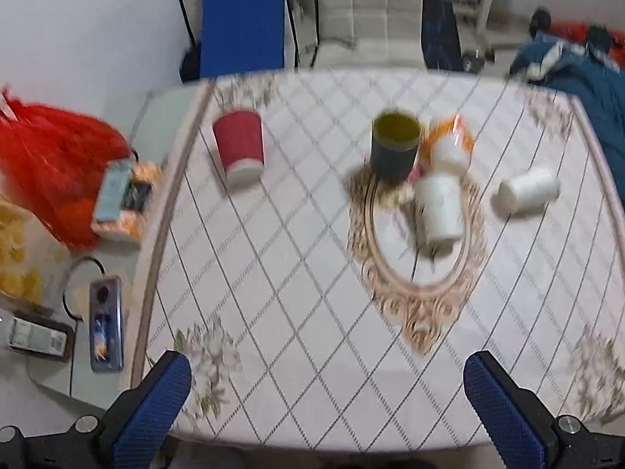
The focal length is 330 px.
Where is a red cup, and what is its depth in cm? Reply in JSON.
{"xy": [240, 146], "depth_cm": 50.2}
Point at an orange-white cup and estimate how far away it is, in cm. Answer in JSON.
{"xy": [451, 141], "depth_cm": 47.6}
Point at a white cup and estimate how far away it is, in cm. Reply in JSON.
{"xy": [440, 207], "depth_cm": 44.5}
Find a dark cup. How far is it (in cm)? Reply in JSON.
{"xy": [395, 144], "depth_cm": 43.0}
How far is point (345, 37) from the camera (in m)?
1.124
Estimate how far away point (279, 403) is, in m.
0.425
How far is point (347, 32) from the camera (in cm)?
110.7
